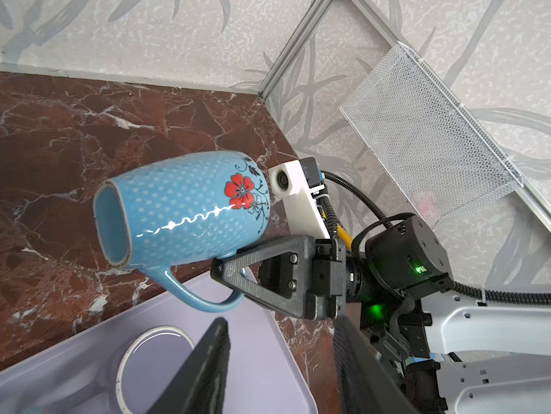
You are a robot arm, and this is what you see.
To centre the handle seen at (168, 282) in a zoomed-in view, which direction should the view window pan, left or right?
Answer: left
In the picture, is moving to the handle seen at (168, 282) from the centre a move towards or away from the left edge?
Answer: towards
